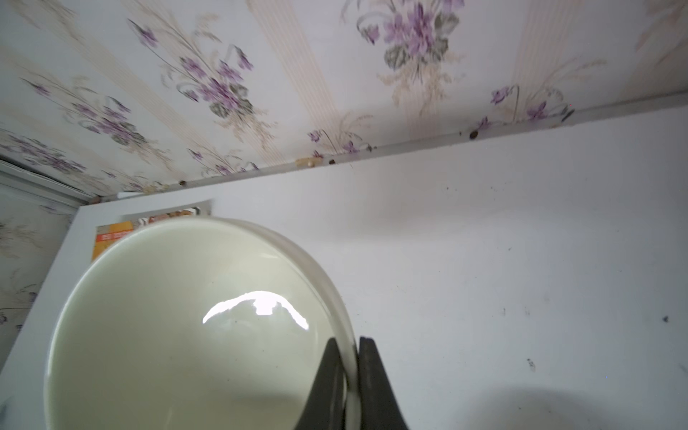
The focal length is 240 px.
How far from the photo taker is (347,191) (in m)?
0.313

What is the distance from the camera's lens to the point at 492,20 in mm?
211

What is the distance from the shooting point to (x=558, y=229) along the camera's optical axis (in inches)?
8.73

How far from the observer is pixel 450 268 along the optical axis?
240 mm

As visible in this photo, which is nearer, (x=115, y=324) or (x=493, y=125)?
(x=115, y=324)

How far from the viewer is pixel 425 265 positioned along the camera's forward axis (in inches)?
9.81

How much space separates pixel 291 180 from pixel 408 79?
19.6cm

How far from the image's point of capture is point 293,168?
382mm

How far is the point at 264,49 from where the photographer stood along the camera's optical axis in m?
0.247

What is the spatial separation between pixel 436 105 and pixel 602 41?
0.477 feet

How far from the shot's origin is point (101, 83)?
0.975 feet

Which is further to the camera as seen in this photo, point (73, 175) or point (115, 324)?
point (73, 175)

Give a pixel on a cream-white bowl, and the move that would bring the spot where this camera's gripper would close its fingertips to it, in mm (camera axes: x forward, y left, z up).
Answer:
[194, 326], offset (26, 78, -3)

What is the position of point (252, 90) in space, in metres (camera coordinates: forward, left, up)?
(0.288, 0.113, 0.138)

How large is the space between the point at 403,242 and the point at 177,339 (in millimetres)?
209

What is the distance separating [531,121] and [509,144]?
0.056m

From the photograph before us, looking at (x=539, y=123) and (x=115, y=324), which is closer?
(x=115, y=324)

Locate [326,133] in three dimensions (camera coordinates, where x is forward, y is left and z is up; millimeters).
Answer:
(337, 29, 104)
